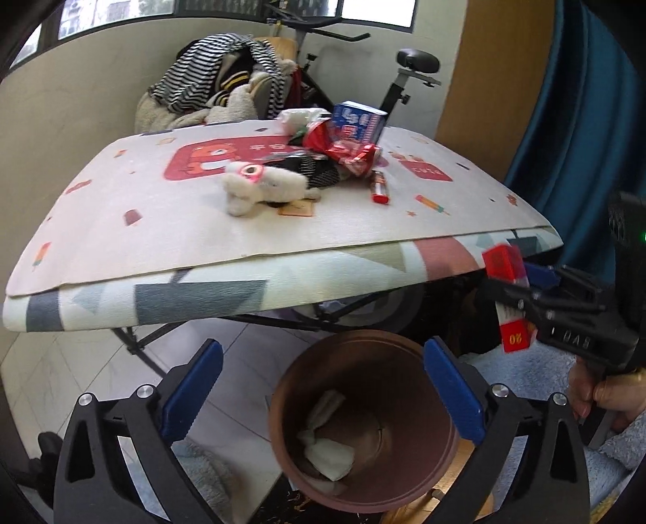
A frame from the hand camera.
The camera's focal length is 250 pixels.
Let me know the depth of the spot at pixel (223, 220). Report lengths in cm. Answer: 24 cm
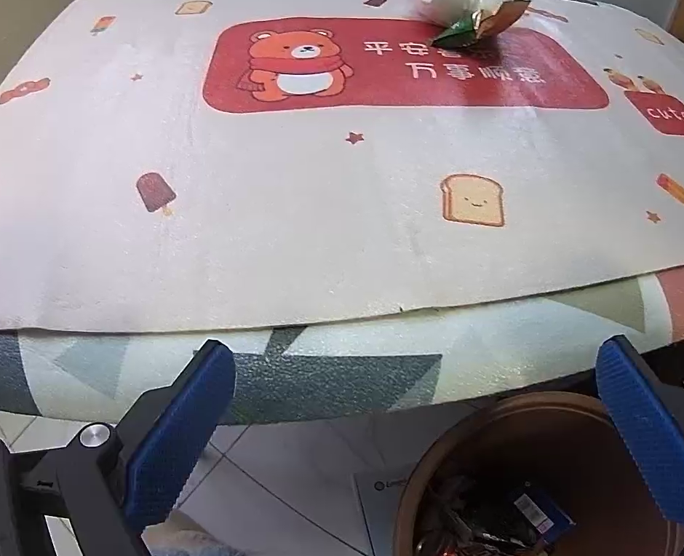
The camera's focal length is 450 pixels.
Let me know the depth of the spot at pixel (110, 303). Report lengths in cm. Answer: 22 cm
